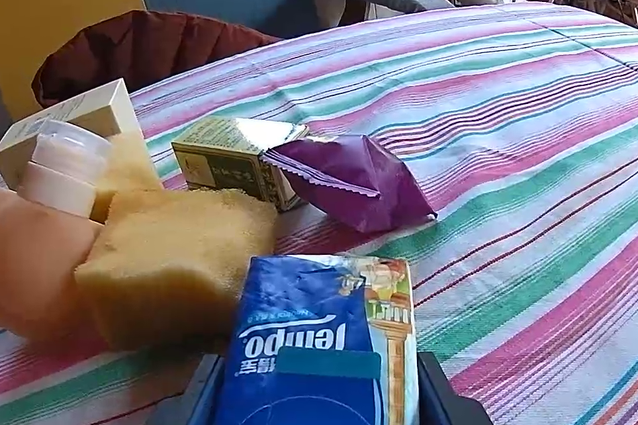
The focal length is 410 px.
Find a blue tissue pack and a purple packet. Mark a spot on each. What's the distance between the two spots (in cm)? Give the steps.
Blue tissue pack: pixel (318, 400), depth ≈ 9.5 cm
Purple packet: pixel (347, 177), depth ≈ 14.4 cm
Gap across the image ≈ 6.4 cm
Depth gap = 14.4 - 9.5 = 4.9 cm
Total distance = sqrt(gap across the image^2 + depth gap^2) = sqrt(6.4^2 + 4.9^2) = 8.1 cm
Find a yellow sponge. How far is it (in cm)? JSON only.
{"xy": [163, 275], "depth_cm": 12.8}
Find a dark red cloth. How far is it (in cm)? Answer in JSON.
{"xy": [145, 47], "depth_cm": 45.2}
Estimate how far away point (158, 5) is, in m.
0.699
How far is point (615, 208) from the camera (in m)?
0.158
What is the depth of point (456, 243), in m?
0.159
